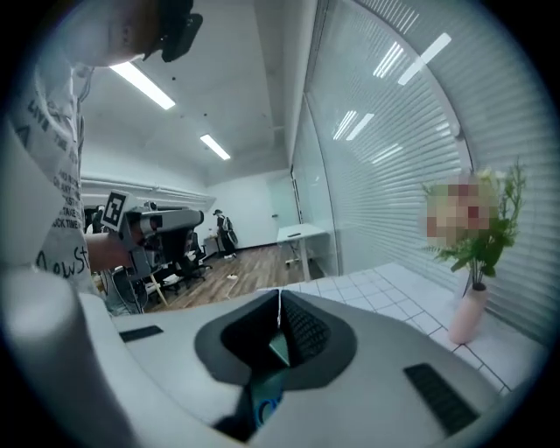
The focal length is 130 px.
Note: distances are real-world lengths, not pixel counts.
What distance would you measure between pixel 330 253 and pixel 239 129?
12.226 ft

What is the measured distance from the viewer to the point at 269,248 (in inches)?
164.54

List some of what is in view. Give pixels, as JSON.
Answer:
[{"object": "pale vase", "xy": [472, 314]}, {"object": "scissors", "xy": [265, 408]}]

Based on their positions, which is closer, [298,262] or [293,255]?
[298,262]

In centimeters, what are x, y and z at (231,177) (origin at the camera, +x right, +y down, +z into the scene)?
(-179.3, -171.2, 443.0)

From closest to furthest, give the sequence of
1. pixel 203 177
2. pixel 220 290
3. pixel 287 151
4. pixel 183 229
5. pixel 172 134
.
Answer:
pixel 183 229, pixel 220 290, pixel 172 134, pixel 287 151, pixel 203 177

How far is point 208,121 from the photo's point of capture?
93.84 inches

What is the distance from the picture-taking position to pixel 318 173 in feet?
4.78

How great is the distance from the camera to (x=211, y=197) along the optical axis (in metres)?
4.26

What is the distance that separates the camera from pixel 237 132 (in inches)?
124.11

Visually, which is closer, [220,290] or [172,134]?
[220,290]

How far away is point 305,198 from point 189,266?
2.71 metres

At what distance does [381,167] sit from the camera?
49.6 centimetres

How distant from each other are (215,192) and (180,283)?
3283 mm

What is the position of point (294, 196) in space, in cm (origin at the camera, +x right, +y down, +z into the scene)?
(44.7, -95.7, 439.0)

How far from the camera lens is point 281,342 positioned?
0.19 meters

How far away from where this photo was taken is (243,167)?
440.9cm

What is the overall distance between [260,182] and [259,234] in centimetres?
179.1
